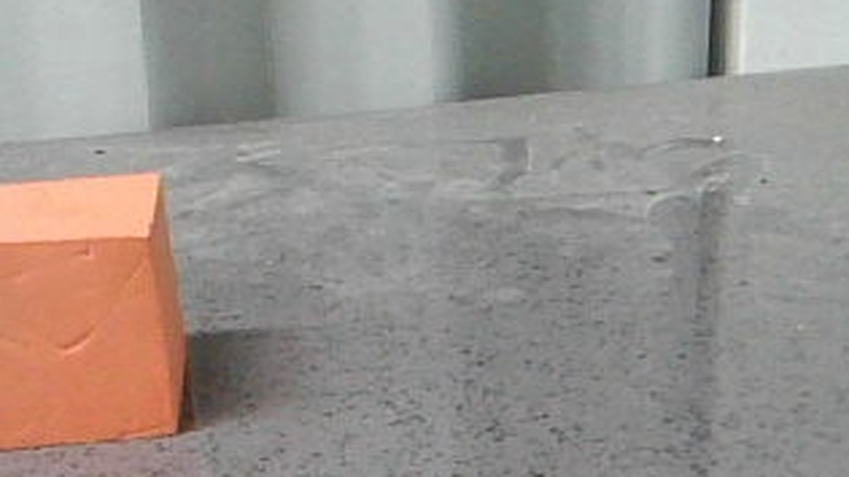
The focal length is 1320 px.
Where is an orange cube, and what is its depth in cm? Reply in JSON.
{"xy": [52, 270], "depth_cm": 35.9}
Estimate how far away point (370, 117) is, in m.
0.70
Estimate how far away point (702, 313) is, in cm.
42.3
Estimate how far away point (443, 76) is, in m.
0.71
